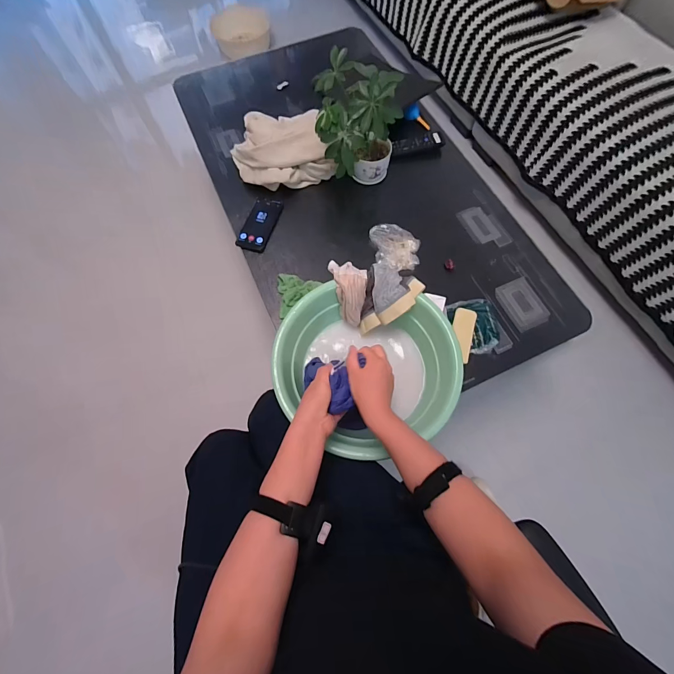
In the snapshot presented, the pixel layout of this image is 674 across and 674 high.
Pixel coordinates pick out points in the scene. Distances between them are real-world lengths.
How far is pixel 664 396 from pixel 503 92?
1.308 m

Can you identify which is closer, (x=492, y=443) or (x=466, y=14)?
(x=466, y=14)

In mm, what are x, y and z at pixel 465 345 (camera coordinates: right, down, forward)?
(290, 20, 742)

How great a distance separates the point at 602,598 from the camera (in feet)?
5.681

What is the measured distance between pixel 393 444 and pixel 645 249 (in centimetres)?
116.0

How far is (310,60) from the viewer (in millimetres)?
1054

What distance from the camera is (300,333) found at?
67.6cm

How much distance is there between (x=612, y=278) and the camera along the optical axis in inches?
46.88

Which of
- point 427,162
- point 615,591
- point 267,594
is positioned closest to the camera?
point 267,594

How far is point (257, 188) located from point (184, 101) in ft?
1.458

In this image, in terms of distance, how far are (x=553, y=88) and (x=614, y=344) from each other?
0.984 m

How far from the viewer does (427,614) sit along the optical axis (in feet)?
1.431

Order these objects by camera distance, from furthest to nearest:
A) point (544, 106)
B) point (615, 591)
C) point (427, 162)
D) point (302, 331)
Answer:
point (615, 591)
point (544, 106)
point (427, 162)
point (302, 331)

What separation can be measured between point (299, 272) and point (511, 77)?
1.143m

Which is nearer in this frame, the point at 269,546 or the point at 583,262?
the point at 269,546

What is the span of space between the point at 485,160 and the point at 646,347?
3.283ft

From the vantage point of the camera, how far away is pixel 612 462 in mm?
1607

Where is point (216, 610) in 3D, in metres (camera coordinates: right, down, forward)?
(-0.122, 0.277, 0.333)

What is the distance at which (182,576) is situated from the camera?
53.2 centimetres

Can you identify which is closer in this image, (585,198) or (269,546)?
(269,546)

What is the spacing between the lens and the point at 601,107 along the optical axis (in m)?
1.073

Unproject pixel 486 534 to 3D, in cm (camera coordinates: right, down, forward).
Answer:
(16.4, 21.6, 36.0)

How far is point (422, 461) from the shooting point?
432 millimetres
